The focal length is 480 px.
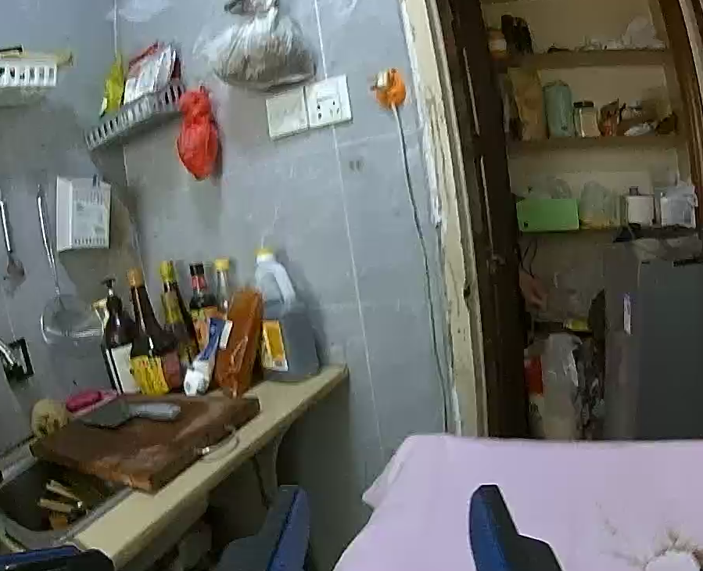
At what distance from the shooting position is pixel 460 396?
2.806ft

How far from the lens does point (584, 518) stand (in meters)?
0.374

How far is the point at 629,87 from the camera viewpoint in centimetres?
170.4

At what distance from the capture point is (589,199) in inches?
72.02

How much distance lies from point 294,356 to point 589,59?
1.797 meters

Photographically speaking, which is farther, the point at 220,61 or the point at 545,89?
the point at 545,89

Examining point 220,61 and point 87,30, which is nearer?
point 220,61

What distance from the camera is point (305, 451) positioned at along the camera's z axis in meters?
1.018

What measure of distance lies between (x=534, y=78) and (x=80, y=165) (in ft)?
5.751

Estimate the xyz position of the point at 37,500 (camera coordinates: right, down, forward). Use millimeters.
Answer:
(-558, 339, 645)

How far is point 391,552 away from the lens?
380 mm

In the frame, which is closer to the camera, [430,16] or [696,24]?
[430,16]

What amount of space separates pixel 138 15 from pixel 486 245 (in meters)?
1.256

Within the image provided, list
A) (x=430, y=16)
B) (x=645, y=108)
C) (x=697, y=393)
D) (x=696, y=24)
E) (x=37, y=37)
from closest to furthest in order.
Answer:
(x=430, y=16), (x=37, y=37), (x=697, y=393), (x=696, y=24), (x=645, y=108)

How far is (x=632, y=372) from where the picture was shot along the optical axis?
107.3 centimetres

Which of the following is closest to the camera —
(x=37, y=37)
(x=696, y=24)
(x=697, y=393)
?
(x=37, y=37)

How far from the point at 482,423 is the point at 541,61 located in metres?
1.663

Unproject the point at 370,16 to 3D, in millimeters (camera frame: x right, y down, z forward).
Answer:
(25, -497, 783)

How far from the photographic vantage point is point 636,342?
1026 mm

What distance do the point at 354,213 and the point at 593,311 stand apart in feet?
3.933

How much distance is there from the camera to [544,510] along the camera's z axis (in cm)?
40.0

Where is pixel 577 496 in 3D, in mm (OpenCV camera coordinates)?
(226, 203, 408)

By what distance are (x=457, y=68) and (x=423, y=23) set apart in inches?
5.40
